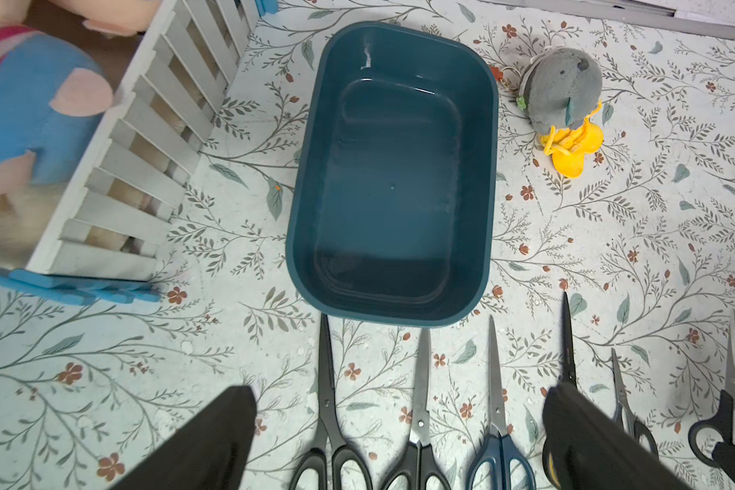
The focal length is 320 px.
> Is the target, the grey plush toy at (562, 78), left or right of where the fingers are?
right
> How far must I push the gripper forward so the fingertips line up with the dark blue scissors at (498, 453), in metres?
approx. 0.109 m
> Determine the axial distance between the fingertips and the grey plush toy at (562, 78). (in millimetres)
approx. 271 mm
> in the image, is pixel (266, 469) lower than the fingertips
yes
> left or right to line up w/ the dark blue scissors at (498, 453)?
right
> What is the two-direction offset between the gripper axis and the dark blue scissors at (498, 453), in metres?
right 0.079 m, then down 0.223 m
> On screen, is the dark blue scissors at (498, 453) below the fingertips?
yes
